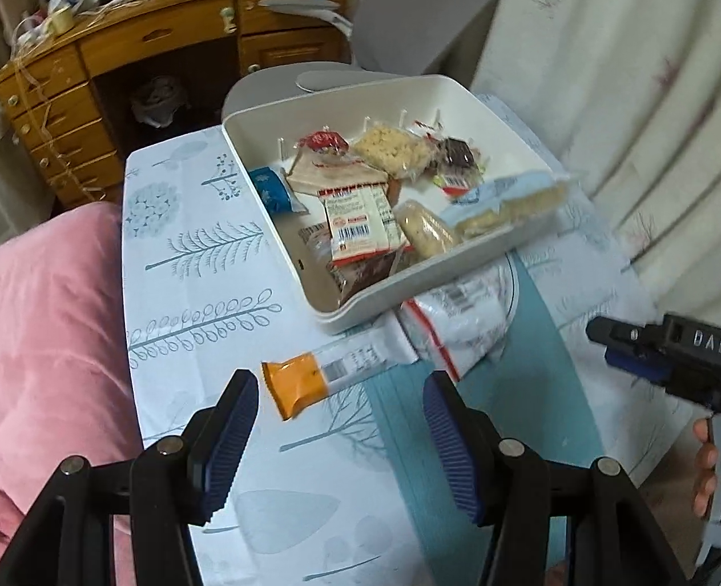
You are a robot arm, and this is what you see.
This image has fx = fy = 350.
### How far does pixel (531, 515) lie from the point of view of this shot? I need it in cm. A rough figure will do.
6 centimetres or so.

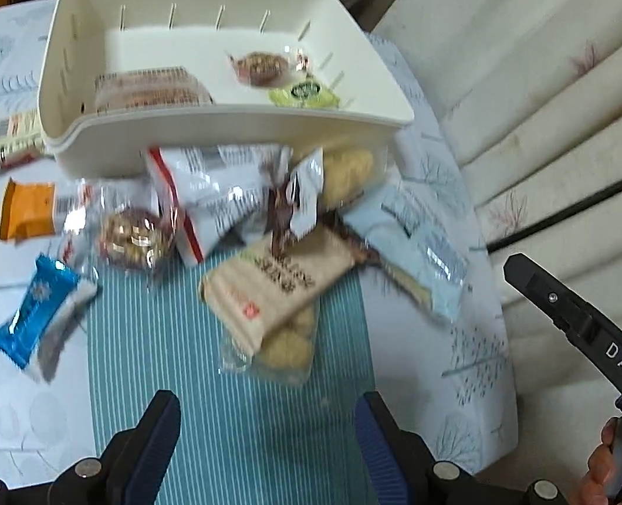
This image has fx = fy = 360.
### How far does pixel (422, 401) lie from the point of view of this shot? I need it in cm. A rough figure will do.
32 centimetres or so.

